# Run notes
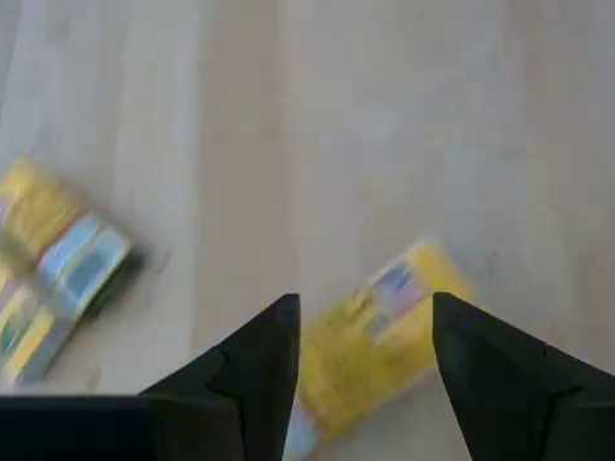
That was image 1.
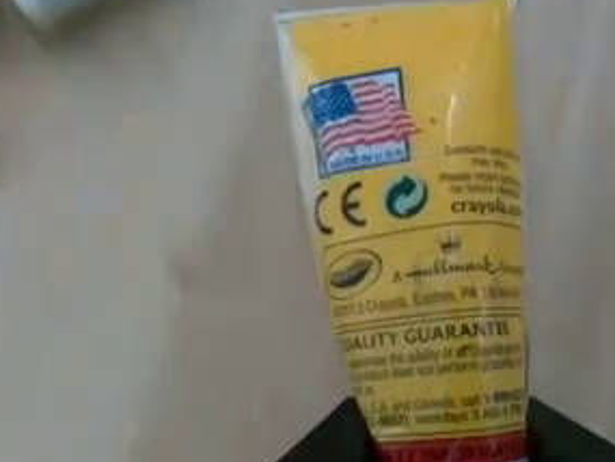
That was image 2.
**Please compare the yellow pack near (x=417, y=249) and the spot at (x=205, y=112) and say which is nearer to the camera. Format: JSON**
{"estimate": "yellow pack near (x=417, y=249)"}

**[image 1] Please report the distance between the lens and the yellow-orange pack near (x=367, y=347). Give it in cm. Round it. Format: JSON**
{"estimate_cm": 13}

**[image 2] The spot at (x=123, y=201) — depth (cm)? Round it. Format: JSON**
{"estimate_cm": 14}

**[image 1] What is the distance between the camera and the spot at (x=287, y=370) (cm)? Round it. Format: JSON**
{"estimate_cm": 9}

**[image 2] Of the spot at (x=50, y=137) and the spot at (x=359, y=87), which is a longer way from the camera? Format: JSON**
{"estimate": "spot at (x=50, y=137)"}

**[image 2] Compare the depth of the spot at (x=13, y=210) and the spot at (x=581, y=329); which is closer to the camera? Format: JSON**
{"estimate": "spot at (x=581, y=329)"}

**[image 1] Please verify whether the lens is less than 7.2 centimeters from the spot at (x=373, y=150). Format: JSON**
{"estimate": false}

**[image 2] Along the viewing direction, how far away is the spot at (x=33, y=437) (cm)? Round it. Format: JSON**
{"estimate_cm": 14}

